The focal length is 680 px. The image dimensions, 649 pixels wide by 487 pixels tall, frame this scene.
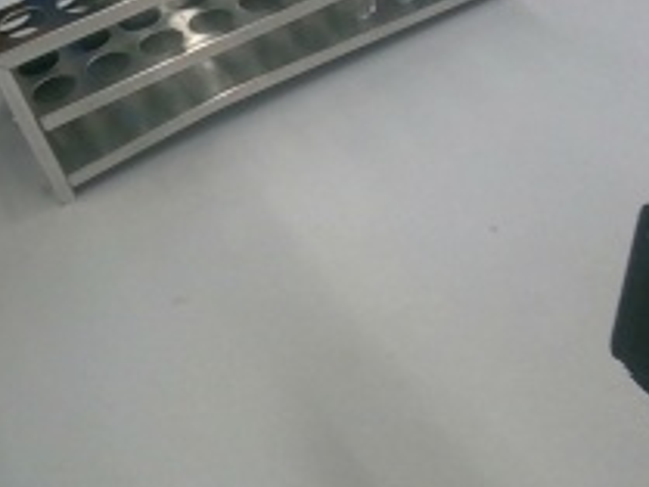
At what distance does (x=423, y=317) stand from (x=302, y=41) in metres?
0.141

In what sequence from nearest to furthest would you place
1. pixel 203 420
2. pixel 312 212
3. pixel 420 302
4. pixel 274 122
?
1. pixel 203 420
2. pixel 420 302
3. pixel 312 212
4. pixel 274 122

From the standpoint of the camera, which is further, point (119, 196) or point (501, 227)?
point (119, 196)

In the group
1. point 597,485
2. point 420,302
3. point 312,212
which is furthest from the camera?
point 312,212

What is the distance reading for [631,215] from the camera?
242mm

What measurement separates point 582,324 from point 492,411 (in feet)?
0.137

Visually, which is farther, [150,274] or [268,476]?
[150,274]

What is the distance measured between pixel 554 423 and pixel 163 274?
0.450 ft

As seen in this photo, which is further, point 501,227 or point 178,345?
point 501,227

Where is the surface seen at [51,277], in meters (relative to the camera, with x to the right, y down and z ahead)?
(-0.104, 0.013, 0.248)

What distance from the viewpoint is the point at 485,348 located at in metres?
0.213

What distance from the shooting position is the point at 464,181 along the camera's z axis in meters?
0.261

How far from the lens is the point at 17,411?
0.691 ft

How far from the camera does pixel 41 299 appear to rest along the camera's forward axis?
241mm

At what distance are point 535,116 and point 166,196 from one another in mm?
152

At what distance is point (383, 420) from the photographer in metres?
0.200

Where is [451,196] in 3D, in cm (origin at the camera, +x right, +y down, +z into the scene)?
(4.6, -1.7, 25.6)

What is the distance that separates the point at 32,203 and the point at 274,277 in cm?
11.7

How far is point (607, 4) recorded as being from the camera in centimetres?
32.6

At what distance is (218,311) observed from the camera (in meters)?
0.230

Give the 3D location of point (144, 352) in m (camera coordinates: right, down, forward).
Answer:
(-0.061, 0.037, 0.222)

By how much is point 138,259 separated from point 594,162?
17.3 centimetres

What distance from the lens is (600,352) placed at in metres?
0.209
